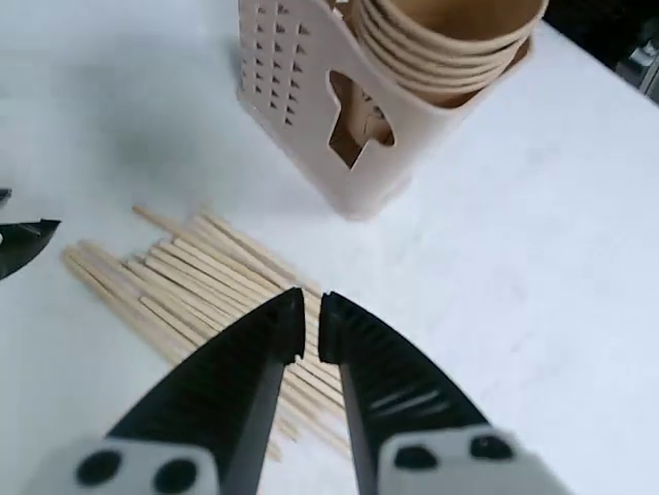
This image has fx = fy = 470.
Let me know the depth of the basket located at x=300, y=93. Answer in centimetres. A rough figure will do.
Roughly 28 cm.
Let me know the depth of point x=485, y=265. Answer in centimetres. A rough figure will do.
Roughly 35 cm.
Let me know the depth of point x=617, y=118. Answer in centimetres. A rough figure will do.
Roughly 41 cm.
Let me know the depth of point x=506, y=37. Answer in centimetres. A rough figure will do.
Roughly 18 cm.
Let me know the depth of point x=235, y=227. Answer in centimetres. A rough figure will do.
Roughly 33 cm.
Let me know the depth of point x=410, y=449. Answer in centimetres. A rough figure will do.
Roughly 8 cm.
